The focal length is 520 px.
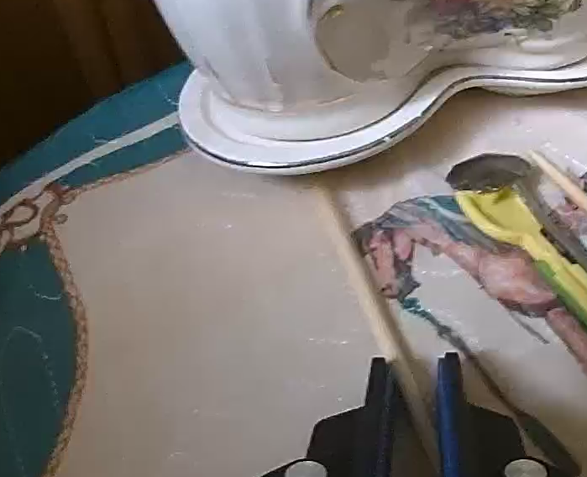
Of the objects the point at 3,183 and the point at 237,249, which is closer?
the point at 237,249

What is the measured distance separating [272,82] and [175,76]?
11.2 cm

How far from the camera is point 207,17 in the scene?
0.128 meters

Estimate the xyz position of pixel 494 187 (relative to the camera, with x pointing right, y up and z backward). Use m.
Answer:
(0.064, 0.017, -0.157)

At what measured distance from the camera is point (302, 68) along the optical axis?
0.452ft

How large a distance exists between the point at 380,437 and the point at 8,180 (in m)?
0.205

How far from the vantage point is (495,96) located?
0.621 feet

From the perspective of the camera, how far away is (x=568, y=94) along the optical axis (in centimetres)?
18.4

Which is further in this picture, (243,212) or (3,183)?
(3,183)

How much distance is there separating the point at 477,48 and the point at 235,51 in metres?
0.087

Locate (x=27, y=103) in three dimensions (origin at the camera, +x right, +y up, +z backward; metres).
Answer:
(-0.214, 0.102, -0.359)

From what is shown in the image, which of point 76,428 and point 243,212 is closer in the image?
point 76,428

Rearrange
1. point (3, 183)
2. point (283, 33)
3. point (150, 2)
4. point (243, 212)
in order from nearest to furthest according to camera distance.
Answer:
point (283, 33)
point (243, 212)
point (3, 183)
point (150, 2)

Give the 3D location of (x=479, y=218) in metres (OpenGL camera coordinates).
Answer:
(0.056, 0.006, -0.150)

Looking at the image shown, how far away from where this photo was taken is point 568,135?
0.558 feet

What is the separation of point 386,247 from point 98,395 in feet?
0.325

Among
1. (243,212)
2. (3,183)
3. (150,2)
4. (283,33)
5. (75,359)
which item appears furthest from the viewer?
(150,2)

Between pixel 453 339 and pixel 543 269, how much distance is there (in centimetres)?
3.5

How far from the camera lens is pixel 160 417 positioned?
0.442 ft

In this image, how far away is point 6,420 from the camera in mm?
142

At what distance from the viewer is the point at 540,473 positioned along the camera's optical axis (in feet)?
0.230

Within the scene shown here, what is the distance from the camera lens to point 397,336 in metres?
0.136
